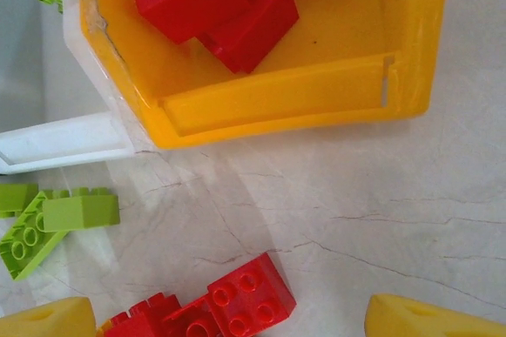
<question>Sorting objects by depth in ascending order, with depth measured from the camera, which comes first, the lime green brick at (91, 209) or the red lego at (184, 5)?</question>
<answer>The red lego.</answer>
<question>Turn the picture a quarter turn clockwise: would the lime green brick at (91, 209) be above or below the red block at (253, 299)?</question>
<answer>Above.</answer>
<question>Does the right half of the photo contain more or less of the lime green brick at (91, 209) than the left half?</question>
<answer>Less.</answer>
